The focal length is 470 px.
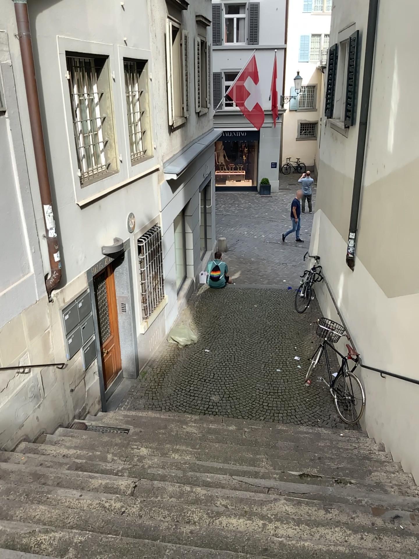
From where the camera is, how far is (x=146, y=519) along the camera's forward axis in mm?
2834

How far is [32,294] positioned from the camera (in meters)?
4.38

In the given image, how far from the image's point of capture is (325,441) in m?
4.91

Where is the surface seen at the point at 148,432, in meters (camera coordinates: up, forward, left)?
(-1.69, 4.94, 0.64)

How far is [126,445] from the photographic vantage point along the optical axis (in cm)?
447

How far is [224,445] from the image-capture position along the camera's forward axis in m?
4.62

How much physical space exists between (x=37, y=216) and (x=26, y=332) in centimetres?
107

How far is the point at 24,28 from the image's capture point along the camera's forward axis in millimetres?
3891

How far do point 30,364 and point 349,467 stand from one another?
10.1 ft

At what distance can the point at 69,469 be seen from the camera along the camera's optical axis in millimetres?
3730

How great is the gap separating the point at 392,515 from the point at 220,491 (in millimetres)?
1196

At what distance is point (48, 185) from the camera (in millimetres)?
4414

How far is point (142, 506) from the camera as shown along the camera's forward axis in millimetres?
3035

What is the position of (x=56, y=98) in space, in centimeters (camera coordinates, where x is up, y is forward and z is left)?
(170, 452, 147)

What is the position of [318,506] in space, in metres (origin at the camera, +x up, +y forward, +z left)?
(-1.63, 3.25, -0.77)
